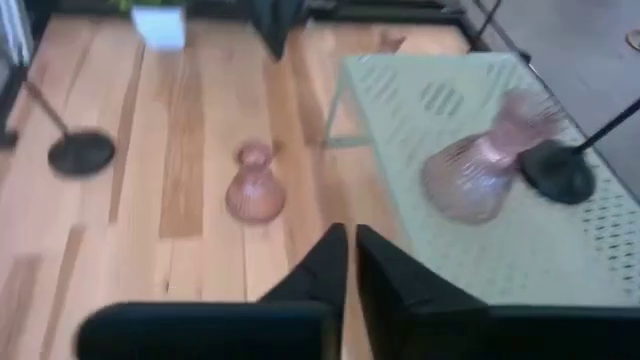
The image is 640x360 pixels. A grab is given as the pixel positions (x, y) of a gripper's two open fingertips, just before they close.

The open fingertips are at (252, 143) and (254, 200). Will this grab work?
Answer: Yes

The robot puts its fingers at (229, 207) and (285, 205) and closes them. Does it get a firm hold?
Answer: No

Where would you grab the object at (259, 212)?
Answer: [[218, 179], [292, 177]]

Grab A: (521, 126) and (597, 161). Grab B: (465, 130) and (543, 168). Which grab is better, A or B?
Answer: B

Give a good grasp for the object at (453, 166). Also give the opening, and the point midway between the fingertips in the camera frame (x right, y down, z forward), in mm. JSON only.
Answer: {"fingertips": [[463, 117], [541, 174]], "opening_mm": 61, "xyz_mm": [119, -25, 214]}

